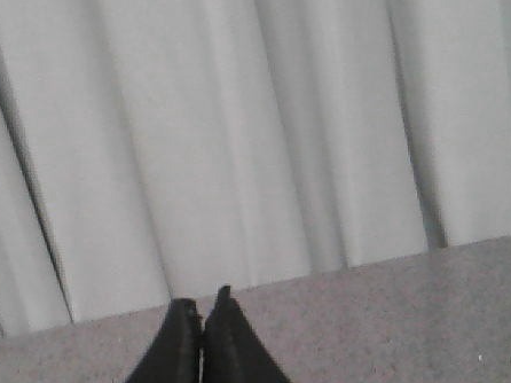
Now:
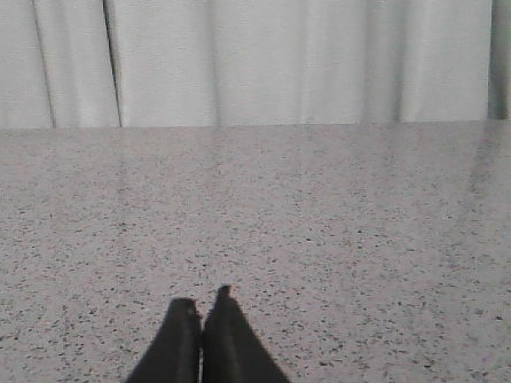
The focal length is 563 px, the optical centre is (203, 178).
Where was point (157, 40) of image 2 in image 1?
[96, 234]
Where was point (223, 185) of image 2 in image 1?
out of view
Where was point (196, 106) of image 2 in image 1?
[146, 287]
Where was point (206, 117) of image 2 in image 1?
[158, 295]
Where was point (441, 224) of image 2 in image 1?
out of view
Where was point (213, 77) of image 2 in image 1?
[158, 254]
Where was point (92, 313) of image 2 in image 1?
out of view
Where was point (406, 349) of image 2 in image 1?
out of view
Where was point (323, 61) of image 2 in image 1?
[262, 224]
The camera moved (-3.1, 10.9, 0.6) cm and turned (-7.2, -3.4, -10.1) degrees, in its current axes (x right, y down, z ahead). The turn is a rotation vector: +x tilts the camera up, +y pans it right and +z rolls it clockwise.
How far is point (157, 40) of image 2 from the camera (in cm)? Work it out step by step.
Same point in image 1: (96, 234)
Lens distortion: small
Without the rotation = (96, 234) rotated by (7.2, 3.4, 10.1) degrees = (129, 147)
Shift in y = 147 - 40 = 107 px
Pixels from centre = 147 - 178 = -31 px
Depth = (focal length * move down - pixels from centre * move ahead) / shift = (563 * 10.9 - (-31) * 0.6) / 107 = (6136.7 - (-18.6)) / 107 = 6155.3 / 107 = 57.5 cm
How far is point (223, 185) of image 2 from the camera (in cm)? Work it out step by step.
Same point in image 1: out of view, so can't triangulate
Depth by eye: about 45.4 cm
